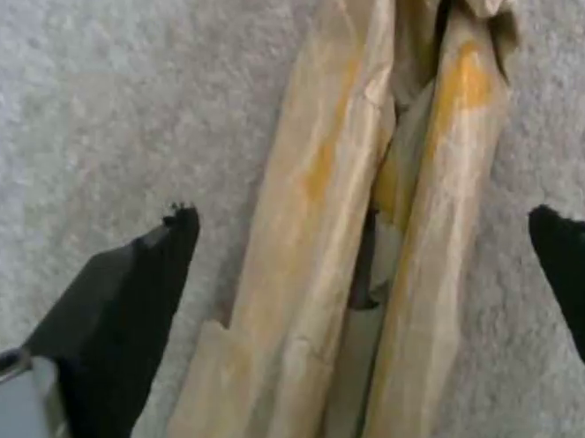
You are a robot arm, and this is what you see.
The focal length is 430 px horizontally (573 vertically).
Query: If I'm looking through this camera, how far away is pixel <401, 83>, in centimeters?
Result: 12.3 centimeters
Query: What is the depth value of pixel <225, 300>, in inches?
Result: 6.0 inches
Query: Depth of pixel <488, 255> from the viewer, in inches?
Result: 5.9 inches
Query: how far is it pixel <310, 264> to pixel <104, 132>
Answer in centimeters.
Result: 9.4 centimeters
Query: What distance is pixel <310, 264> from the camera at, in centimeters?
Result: 11.8 centimeters
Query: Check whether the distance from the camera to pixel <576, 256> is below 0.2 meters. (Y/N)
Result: Y
